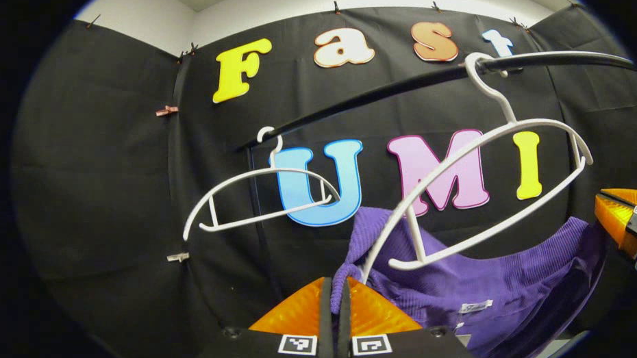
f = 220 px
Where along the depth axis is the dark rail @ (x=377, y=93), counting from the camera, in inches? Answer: 9.1 in
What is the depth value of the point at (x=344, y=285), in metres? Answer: 0.118 m
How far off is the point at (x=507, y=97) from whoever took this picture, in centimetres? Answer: 52.2 cm
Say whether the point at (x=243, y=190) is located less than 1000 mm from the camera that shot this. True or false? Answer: True
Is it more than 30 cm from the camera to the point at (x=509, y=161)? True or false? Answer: True
